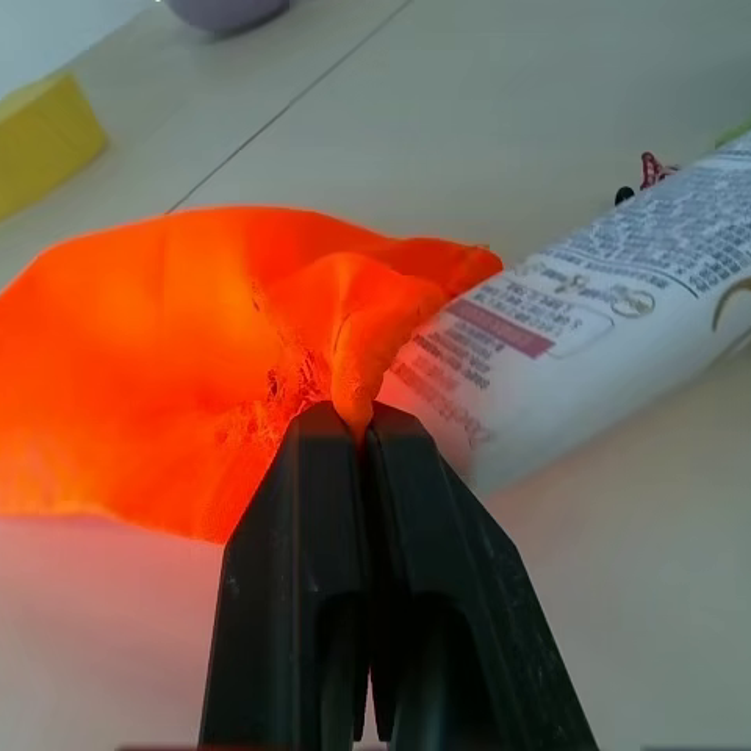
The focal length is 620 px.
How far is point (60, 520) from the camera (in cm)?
17.3
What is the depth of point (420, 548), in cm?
6.3
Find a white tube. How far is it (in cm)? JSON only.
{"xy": [607, 319], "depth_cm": 12.2}
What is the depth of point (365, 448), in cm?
7.9
